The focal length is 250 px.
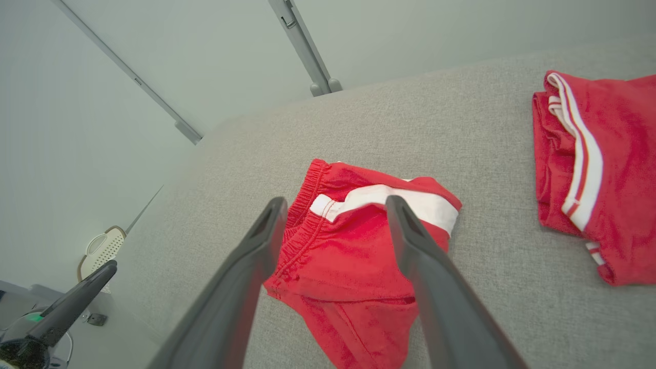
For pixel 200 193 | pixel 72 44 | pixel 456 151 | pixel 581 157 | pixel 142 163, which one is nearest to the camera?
pixel 581 157

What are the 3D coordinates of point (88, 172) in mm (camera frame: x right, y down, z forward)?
(-952, -42, 974)

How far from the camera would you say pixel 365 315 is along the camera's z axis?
165mm

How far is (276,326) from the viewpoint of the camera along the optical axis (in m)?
0.242

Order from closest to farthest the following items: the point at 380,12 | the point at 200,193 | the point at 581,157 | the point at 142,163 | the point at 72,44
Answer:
the point at 581,157, the point at 200,193, the point at 380,12, the point at 72,44, the point at 142,163

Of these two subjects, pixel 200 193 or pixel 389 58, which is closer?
pixel 200 193

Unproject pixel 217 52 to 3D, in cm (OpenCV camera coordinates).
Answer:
(-37.3, -44.3, 84.6)

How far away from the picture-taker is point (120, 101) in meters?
1.038

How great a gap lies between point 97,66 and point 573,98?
4.594 feet

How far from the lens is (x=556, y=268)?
163mm

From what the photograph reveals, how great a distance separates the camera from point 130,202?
1105 millimetres

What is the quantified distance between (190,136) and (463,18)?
127.0 cm

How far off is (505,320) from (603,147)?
0.144m

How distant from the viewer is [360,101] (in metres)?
0.398

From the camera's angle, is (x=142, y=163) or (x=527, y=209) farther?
(x=142, y=163)

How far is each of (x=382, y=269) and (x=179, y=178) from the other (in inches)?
20.71

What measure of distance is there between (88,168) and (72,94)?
287 mm

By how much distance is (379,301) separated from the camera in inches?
6.44

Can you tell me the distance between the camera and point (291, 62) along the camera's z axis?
0.772 meters

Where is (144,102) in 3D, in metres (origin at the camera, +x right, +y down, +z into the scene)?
(-0.822, -0.363, 1.114)

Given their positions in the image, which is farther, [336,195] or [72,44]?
[72,44]

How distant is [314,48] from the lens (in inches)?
28.31

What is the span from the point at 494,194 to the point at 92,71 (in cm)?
136.3
